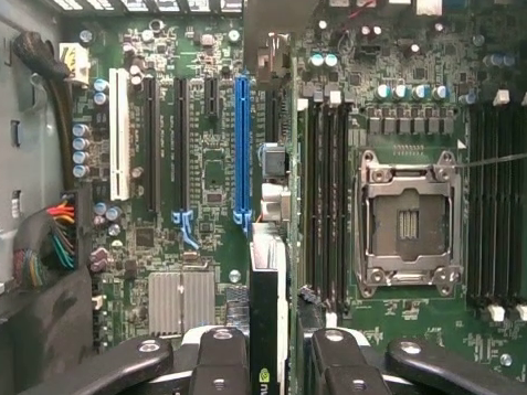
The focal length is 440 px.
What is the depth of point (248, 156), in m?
0.295
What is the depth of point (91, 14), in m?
0.289
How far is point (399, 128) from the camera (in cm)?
29.6
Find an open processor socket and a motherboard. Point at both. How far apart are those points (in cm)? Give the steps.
Open processor socket: pixel (409, 222), depth ≈ 30.2 cm
Motherboard: pixel (197, 226), depth ≈ 29.9 cm
Offset across the image ≈ 14.7 cm
Depth offset = 30.2 − 29.9 = 0.3 cm
Straight-line distance = √(offset across the image² + depth offset²) = √(14.7² + 0.3²) = 14.7 cm
